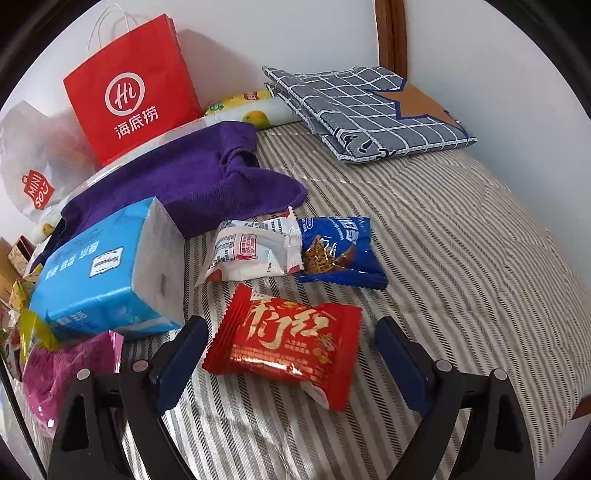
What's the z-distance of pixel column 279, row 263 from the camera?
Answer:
13.4 centimeters
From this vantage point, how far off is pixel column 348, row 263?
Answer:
13.3 centimeters
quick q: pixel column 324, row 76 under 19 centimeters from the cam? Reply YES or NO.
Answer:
NO
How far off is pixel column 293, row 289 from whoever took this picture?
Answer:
14.1 centimeters
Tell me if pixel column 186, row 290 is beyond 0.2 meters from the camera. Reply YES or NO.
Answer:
NO
